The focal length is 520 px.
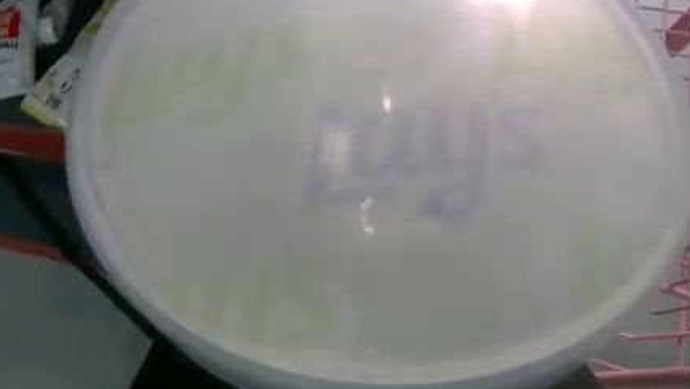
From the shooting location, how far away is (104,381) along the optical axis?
97.8 cm

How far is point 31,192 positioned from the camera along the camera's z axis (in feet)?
3.42

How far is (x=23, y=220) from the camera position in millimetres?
1020

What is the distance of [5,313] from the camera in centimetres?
104.9

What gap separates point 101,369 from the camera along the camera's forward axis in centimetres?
98.6

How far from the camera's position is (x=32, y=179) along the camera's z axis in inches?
41.41

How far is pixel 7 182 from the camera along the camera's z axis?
3.457 ft

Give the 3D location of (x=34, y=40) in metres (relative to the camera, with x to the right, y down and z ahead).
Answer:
(-0.392, -0.194, 0.633)

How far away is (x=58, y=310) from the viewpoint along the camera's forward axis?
1035 mm

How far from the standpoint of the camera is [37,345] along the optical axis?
3.331ft

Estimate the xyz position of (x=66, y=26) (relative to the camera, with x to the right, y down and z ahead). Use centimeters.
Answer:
(-36.9, -22.3, 66.9)
